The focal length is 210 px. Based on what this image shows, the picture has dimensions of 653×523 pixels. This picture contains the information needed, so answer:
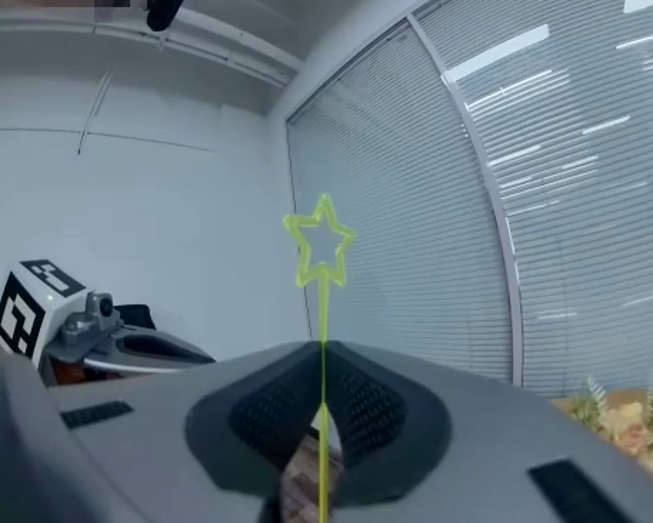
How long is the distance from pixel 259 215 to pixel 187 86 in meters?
1.20

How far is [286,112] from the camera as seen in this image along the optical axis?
54.62 inches

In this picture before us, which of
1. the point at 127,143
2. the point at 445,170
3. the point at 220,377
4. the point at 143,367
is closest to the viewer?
the point at 220,377

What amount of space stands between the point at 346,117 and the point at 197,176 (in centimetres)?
100.7

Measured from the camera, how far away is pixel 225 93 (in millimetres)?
1358

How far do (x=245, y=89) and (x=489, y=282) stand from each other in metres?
2.22

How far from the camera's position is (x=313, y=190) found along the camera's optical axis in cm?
125.4

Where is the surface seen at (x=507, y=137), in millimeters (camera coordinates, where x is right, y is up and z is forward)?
(619, 394, 529)

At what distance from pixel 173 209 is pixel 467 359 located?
1651mm

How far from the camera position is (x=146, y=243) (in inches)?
38.94

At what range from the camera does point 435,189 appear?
30.01 inches

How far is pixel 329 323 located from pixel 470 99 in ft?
4.15

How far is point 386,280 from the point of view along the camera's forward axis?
0.96 m

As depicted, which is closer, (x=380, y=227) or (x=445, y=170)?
(x=445, y=170)

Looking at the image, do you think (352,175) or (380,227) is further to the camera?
(352,175)

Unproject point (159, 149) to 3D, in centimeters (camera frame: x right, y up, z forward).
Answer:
(-107.0, 68.9, 104.0)

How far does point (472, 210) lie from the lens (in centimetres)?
67.5

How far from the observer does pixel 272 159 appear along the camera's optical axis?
5.009 feet

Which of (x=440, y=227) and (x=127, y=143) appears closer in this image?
(x=440, y=227)

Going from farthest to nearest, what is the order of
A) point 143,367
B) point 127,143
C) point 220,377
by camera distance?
point 127,143 → point 143,367 → point 220,377

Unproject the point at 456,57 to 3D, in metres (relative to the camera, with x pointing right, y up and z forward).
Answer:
(0.544, 0.803, 0.570)

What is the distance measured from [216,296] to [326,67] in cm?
161.8

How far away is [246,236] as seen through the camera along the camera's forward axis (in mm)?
1391
